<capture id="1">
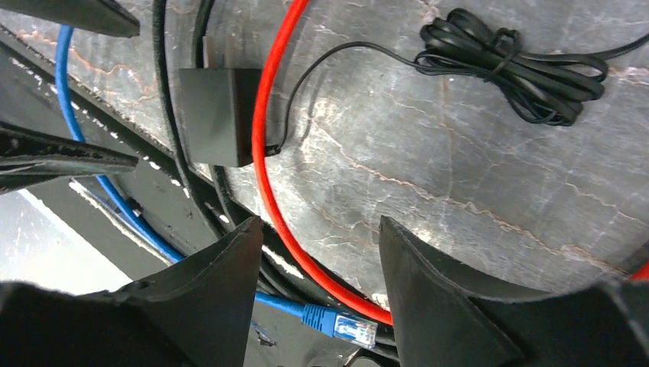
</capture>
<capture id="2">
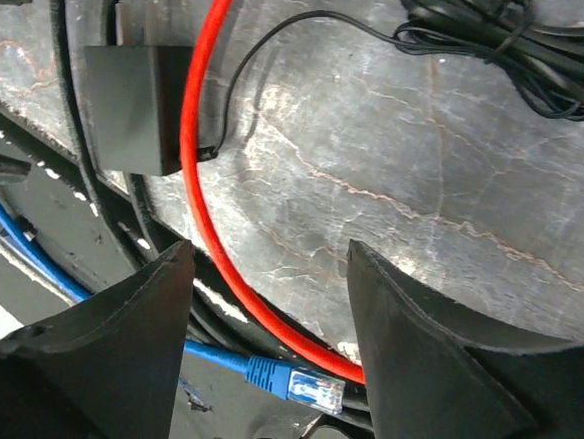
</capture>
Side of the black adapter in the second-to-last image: left.
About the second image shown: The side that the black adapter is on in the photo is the left.
